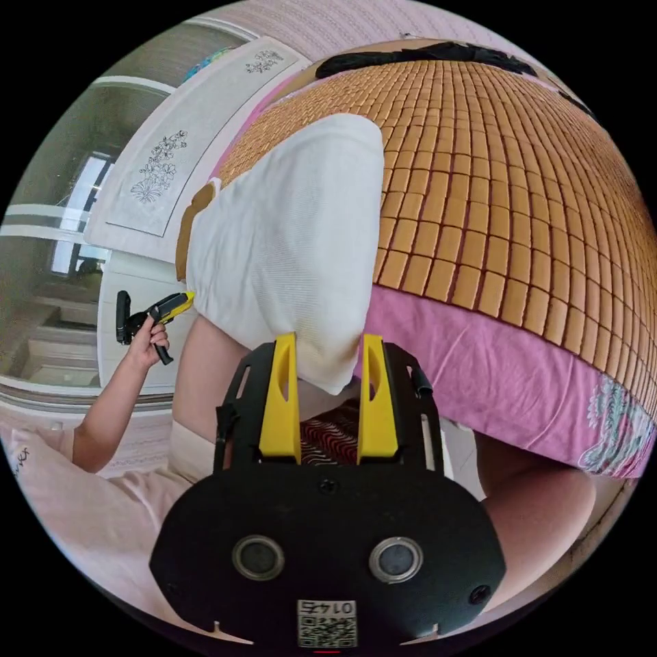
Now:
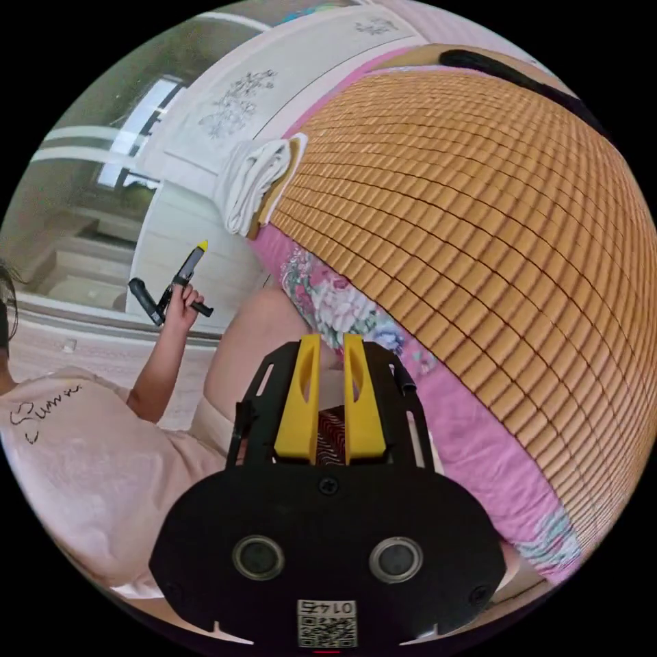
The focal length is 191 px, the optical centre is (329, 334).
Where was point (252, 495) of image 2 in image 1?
on the gripper
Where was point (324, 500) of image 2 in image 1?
on the gripper
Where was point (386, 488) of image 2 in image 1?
on the gripper
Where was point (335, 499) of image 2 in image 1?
on the gripper
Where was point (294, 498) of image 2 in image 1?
on the gripper
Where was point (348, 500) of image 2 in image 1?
on the gripper
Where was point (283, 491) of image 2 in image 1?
on the gripper
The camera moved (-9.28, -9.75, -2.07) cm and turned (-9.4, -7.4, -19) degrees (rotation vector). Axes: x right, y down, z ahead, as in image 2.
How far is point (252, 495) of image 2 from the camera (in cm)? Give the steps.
Same point in image 1: it moves with the camera, so can't triangulate
Depth ≈ 4.0 cm
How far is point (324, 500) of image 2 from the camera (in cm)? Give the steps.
Same point in image 1: it moves with the camera, so can't triangulate
Depth ≈ 4.0 cm
